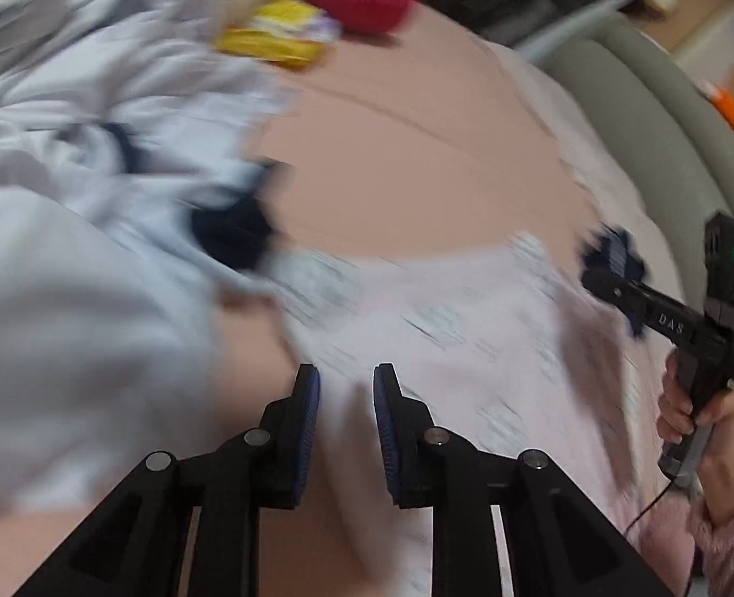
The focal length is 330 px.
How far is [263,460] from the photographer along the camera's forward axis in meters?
0.07

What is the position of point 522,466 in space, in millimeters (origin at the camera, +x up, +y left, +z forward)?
(-39, -36, 62)

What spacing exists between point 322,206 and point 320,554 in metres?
0.17

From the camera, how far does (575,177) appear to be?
21.20 inches

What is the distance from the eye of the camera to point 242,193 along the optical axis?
4.37 inches

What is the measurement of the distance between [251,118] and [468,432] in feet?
0.70

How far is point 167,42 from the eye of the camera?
10.0cm

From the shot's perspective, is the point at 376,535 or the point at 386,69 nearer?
the point at 376,535

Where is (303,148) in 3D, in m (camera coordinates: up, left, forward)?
(0.094, 0.039, 0.188)

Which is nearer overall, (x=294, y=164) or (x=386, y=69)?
(x=294, y=164)

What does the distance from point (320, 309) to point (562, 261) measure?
0.31 meters

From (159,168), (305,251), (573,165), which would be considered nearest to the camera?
(159,168)

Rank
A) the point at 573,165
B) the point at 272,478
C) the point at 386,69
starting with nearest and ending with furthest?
the point at 272,478 → the point at 386,69 → the point at 573,165

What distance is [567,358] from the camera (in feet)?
0.78

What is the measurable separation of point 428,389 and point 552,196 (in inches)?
15.53

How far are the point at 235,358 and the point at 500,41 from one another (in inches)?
84.48

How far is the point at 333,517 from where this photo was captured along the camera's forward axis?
116 mm

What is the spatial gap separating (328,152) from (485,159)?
20.6 centimetres

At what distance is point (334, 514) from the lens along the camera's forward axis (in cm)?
11.7

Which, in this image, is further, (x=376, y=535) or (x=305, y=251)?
(x=305, y=251)

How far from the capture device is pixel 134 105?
9.7 centimetres

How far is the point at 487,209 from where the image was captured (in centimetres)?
27.4

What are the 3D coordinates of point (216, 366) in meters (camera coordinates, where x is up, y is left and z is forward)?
(-0.028, 0.059, 0.119)
